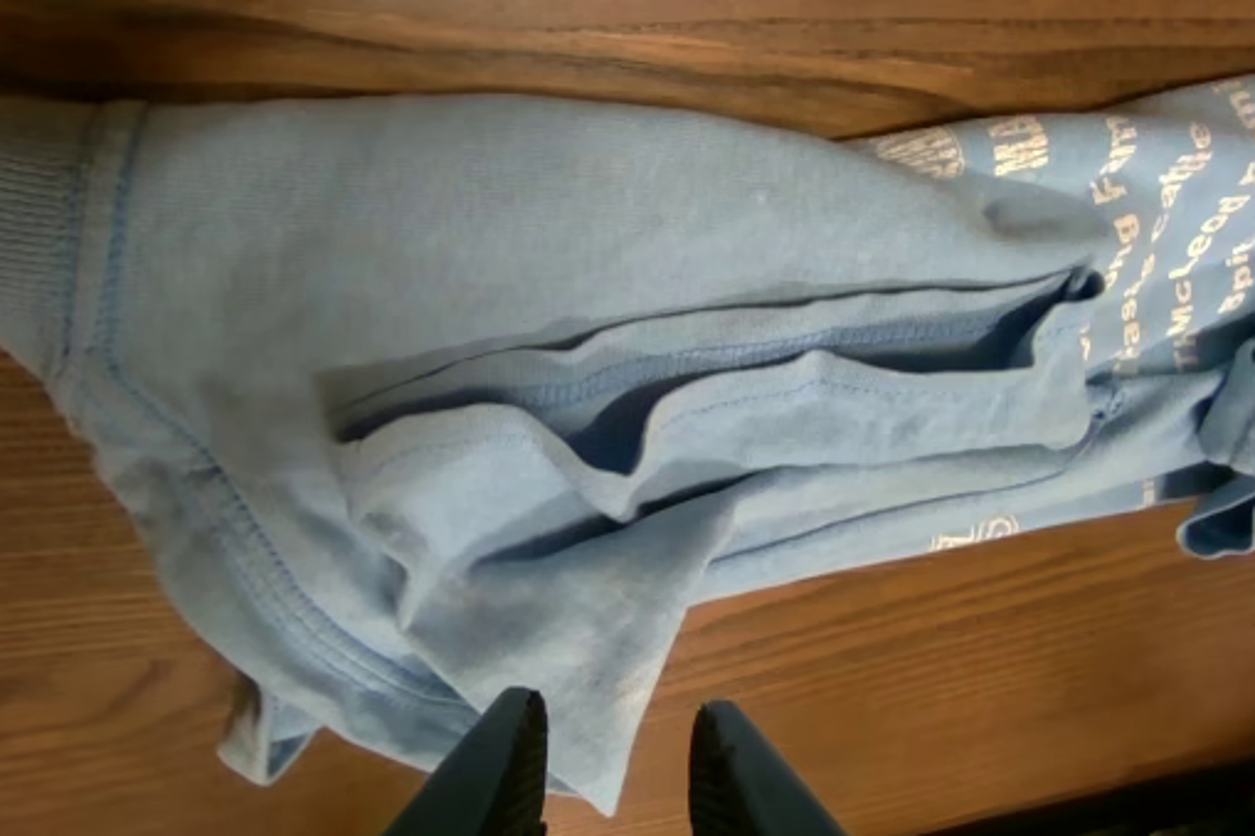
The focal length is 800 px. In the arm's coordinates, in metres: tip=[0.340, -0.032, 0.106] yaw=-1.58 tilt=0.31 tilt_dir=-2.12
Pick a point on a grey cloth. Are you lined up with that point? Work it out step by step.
Grey cloth: at (526, 371)
Going straight down, the gripper lands at: (503, 357)
Offset right in the image ≈ 0.005 m
Offset up in the image ≈ -0.004 m
Image right, in the arm's axes = (cos(yaw), sin(yaw)) = (cos(-1.58), sin(-1.58)) = (-0.009, -1.000)
Image up, in the arm's axes = (-sin(yaw), cos(yaw)) = (1.000, -0.009)
Move = offset right · image right + offset up · image up = 0.005 · (-0.009, -1.000) + (-0.004) · (1.000, -0.009) = (-0.004, -0.005) m
Target = tip + move = (0.340, -0.032) + (-0.004, -0.005) = (0.336, -0.037) m
Distance to move = √((-0.004)² + (-0.005)²) = 0.006 m
Lined up (within 0.02 m)? 0.006 < 0.02, so yes
